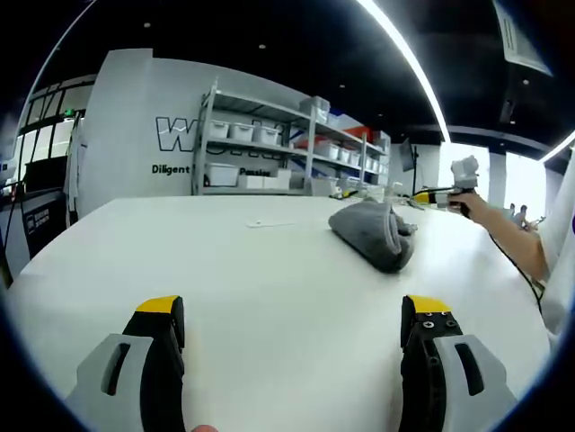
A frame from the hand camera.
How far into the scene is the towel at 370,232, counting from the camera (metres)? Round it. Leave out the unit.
0.27
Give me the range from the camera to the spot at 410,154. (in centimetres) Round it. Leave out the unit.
184
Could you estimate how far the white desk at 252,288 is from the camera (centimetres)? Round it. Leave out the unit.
18
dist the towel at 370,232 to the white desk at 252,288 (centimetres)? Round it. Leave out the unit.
19
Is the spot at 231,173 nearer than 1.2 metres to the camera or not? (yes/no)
no
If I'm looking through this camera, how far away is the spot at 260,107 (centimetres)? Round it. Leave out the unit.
225
